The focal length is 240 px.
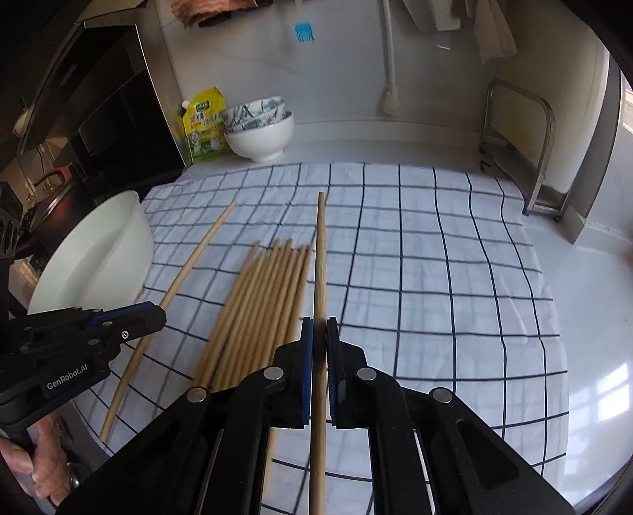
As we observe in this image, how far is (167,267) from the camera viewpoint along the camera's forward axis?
10.61 inches

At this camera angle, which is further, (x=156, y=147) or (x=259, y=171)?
(x=156, y=147)

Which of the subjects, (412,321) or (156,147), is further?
(156,147)

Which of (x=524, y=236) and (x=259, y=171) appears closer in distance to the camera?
(x=524, y=236)

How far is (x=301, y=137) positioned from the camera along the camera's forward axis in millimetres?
460

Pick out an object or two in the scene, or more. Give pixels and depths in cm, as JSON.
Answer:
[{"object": "checked cloth", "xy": [435, 258], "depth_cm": 21.8}]

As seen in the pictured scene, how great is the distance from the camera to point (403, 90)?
0.338m

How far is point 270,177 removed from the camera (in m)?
0.342

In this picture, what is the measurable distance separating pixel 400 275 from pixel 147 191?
0.607 metres

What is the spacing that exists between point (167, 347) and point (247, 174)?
0.281 metres

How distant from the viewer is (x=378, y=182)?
29.3cm

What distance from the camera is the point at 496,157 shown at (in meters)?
0.307

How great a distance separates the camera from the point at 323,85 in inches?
14.57

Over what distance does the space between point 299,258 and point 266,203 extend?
12.3 centimetres

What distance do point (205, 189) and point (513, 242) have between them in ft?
1.500

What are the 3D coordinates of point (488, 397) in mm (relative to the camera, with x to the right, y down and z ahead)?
(126, 94, 128)

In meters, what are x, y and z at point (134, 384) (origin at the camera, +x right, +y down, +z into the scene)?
(-0.181, 0.112, 0.170)

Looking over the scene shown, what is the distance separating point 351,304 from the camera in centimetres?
20.3
